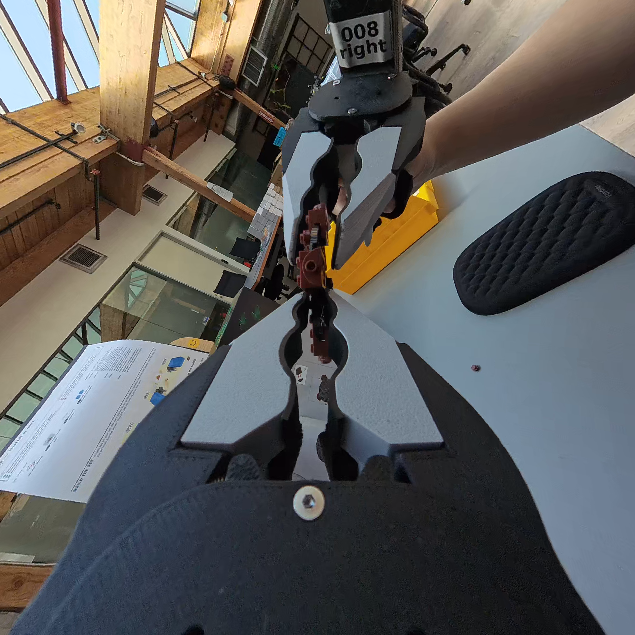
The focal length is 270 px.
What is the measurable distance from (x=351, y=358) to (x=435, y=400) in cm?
2.8

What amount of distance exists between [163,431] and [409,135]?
194 millimetres

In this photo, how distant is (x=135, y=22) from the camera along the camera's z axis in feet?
10.083

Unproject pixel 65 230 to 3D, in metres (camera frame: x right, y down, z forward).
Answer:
(-3.852, -1.328, 4.075)

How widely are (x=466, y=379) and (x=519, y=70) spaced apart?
31.0 centimetres

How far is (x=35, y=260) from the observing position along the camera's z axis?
144.57 inches

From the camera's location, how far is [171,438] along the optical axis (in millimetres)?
66

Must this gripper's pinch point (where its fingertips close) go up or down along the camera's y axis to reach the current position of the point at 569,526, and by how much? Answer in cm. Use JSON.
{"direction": "down", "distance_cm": 17.7}

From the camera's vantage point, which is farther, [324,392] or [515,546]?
[324,392]

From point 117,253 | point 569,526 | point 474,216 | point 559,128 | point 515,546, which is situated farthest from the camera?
point 117,253

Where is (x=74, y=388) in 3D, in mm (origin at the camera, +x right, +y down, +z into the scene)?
(-478, 139, 525)

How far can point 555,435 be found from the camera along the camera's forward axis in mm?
238

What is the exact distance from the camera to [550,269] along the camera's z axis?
28.2 centimetres

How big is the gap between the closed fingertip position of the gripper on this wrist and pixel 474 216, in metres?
0.410

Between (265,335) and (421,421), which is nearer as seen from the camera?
(421,421)

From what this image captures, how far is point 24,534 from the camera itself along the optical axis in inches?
102.92

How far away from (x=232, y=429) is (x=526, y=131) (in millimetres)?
354

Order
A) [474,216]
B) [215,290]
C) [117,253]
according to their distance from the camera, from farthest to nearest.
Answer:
1. [117,253]
2. [215,290]
3. [474,216]

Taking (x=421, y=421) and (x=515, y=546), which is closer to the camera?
(x=515, y=546)

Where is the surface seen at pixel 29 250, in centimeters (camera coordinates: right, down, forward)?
(-397.4, -91.9, 367.3)

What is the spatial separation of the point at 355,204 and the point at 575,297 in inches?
10.68

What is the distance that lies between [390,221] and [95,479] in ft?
2.169

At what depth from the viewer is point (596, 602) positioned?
0.183m

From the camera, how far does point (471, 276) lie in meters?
0.365

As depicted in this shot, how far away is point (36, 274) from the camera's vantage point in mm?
3608

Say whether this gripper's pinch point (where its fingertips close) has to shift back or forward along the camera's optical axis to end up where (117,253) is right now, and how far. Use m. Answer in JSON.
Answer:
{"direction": "forward", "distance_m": 4.240}

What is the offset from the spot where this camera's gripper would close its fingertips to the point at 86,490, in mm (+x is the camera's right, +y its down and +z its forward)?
(-353, 278, 254)
